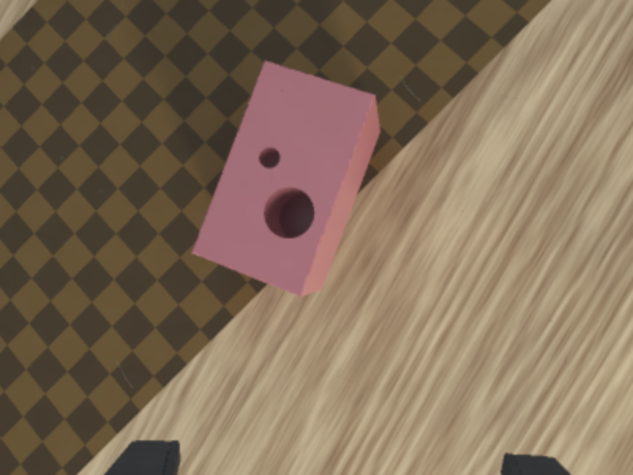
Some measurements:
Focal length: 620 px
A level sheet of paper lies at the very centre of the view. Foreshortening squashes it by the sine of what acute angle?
~82°
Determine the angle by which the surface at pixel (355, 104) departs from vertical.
~90°
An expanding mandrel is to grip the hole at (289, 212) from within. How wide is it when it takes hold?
~0.02 m
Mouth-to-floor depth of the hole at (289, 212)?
~0.04 m
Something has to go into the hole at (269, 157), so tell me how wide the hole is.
~0.01 m
